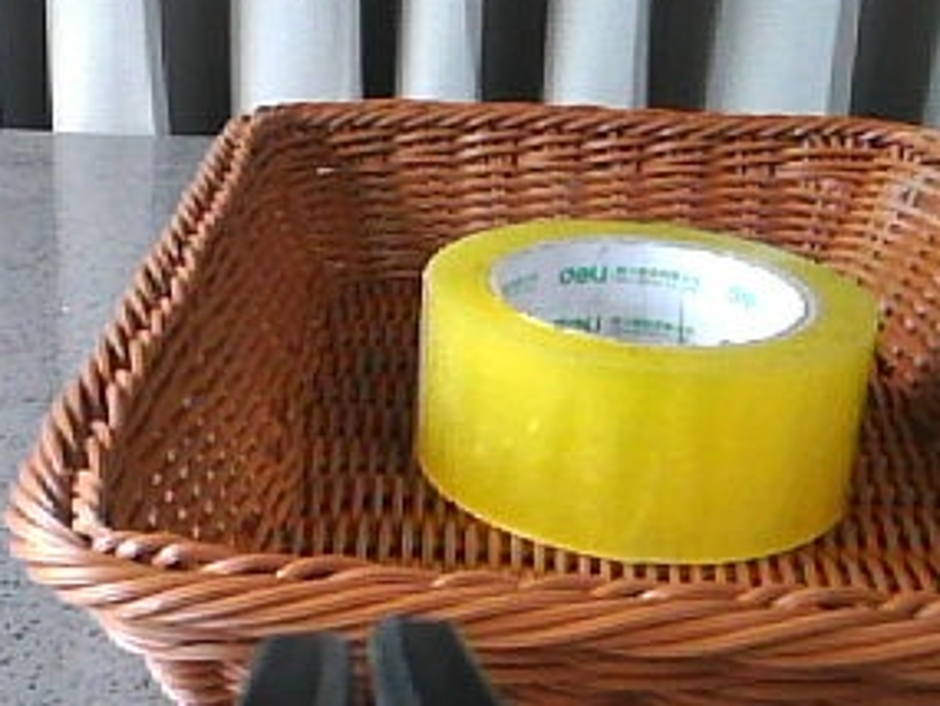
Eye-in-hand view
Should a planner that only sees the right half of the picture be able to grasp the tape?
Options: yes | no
yes
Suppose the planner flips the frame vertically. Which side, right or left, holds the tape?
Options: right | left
right
